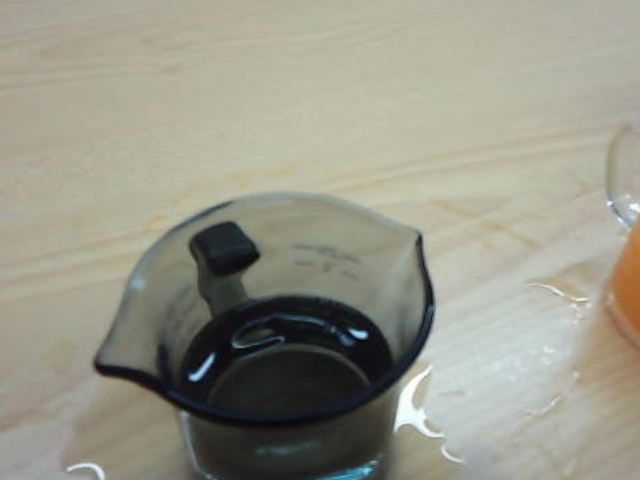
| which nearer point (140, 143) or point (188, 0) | Point (140, 143) |
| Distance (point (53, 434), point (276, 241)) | 3.1 inches |
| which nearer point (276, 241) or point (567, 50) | Point (276, 241) |
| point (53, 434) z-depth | 6.5 inches |
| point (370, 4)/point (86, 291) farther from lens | Point (370, 4) |
